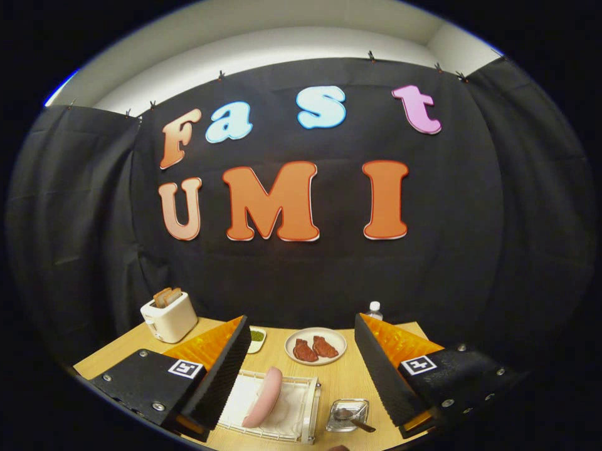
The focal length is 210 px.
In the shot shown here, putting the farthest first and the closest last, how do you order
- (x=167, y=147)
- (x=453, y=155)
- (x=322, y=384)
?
(x=167, y=147)
(x=453, y=155)
(x=322, y=384)

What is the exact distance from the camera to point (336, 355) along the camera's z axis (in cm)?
46.9

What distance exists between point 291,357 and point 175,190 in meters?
0.861

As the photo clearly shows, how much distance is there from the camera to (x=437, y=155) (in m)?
0.577

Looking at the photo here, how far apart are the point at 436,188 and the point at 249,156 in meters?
0.678

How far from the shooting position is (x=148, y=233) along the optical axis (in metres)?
0.836

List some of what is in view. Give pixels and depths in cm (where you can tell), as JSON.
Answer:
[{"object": "bottle", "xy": [374, 310], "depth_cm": 49.1}, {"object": "pink plate", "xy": [264, 397]}, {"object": "white dish rack", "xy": [303, 406]}, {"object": "small green dish", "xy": [256, 337]}, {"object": "small clear basket", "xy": [348, 415]}]

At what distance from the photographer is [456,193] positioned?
574mm

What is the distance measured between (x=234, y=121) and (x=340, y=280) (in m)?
0.809

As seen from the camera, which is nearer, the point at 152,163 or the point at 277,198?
the point at 277,198

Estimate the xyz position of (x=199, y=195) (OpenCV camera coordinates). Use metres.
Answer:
(-0.408, -0.145, 0.753)

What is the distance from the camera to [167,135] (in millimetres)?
763

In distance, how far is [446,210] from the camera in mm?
589

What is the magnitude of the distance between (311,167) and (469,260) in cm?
71.3

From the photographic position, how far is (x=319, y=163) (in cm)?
65.6

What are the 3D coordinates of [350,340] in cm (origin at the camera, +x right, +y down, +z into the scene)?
(16.3, 42.5, 55.3)

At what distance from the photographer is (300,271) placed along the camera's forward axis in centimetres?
70.5

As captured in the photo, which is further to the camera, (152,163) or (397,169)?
(152,163)
